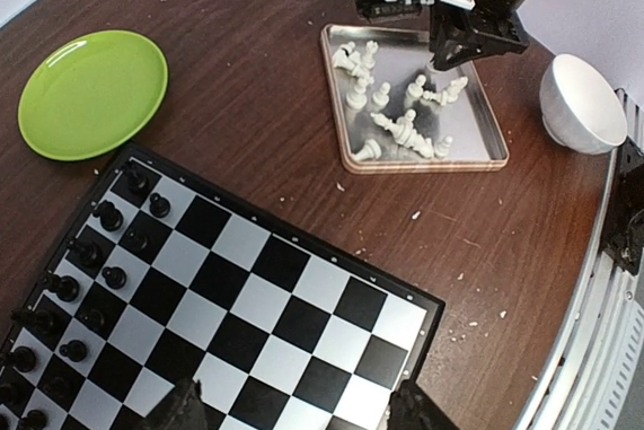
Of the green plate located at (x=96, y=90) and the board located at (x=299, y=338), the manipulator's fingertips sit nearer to the board.
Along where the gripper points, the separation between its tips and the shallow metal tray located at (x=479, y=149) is 10.6 inches.
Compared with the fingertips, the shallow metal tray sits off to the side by 7.1 inches right.
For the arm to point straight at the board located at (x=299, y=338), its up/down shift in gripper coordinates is 3.8 inches down.
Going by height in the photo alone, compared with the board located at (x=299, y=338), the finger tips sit lower.
